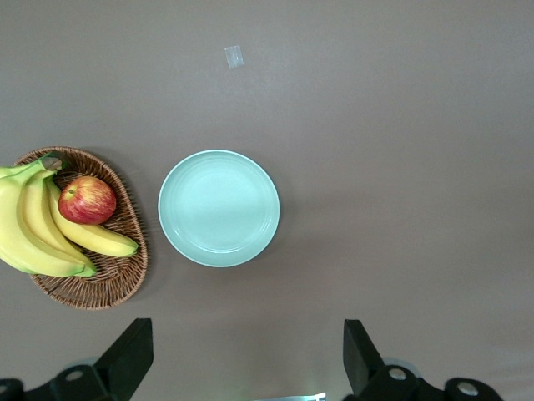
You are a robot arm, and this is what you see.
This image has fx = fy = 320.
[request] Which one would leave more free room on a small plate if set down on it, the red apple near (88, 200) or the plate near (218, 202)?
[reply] the red apple
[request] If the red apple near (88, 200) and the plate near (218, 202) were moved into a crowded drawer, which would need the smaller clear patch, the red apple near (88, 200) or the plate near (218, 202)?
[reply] the red apple
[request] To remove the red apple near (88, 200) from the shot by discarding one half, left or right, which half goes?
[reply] left
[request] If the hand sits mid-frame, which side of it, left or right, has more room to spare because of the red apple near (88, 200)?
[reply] right
